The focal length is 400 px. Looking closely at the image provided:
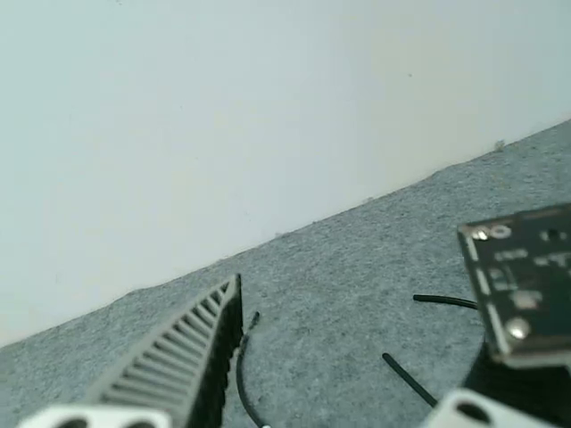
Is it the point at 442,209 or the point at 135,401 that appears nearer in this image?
the point at 135,401

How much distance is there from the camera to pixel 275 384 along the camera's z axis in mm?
285

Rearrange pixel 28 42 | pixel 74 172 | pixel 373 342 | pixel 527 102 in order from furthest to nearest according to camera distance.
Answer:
pixel 527 102, pixel 74 172, pixel 28 42, pixel 373 342

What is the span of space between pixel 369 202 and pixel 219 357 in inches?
16.49

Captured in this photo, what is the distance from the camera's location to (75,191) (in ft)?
1.379

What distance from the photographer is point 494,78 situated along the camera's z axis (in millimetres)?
488

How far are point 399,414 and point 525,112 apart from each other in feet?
1.448

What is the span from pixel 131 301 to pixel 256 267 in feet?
0.495

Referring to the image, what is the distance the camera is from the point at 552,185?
1.320 feet

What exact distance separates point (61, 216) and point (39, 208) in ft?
0.070

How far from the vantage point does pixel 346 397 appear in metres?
0.258

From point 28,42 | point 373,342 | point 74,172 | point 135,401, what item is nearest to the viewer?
point 135,401

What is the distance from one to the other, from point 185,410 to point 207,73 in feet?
1.261

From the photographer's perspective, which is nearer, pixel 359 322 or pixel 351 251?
pixel 359 322

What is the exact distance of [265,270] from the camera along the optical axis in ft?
1.402

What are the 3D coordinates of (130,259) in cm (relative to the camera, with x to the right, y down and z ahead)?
(-17.4, 5.2, 45.9)

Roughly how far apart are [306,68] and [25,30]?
267 mm

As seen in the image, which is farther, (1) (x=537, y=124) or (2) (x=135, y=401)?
(1) (x=537, y=124)

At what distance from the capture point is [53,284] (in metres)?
0.449

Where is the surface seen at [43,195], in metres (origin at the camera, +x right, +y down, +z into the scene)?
(-0.247, -0.019, 0.414)

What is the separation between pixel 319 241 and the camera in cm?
44.7

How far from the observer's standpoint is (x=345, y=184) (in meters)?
0.488

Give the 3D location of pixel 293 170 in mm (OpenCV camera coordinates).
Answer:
(12, -51, 467)
